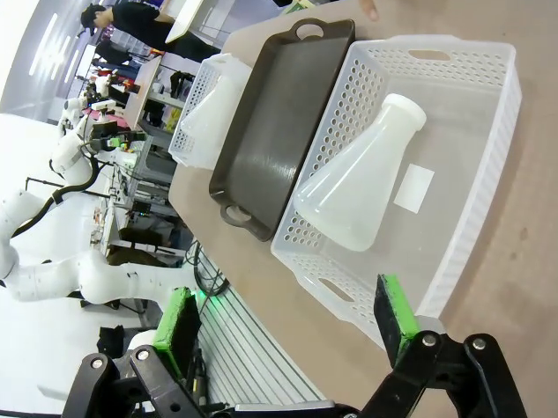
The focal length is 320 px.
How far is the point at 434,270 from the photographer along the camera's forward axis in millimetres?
300

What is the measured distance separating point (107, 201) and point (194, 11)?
1.590 m

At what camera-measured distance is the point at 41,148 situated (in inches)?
112.81

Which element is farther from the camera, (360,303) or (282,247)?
(282,247)

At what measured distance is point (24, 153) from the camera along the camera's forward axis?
268.8 cm

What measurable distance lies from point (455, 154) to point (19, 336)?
133.61 inches

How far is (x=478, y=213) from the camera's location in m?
0.237

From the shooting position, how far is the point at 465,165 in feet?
0.961

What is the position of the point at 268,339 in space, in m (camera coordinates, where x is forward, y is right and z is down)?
(0.690, -0.024, 0.298)

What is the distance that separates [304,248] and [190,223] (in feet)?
1.594

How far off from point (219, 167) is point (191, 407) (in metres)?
0.644

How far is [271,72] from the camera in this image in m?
0.651

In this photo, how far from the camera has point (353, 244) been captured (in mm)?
326

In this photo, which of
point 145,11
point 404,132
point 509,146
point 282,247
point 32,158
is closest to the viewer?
point 509,146

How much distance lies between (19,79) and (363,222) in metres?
4.431

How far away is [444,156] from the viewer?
1.033ft

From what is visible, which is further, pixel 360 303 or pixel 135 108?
pixel 135 108

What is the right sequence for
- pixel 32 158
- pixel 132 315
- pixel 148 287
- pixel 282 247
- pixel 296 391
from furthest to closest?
pixel 132 315 → pixel 32 158 → pixel 148 287 → pixel 296 391 → pixel 282 247

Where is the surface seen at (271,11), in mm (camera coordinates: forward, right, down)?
(2719, -78, -1933)

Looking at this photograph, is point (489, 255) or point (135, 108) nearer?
point (489, 255)

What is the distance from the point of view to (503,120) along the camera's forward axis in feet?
0.692

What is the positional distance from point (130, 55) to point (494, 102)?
484.3cm

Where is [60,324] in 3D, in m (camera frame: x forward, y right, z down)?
(2.635, -2.290, 1.194)
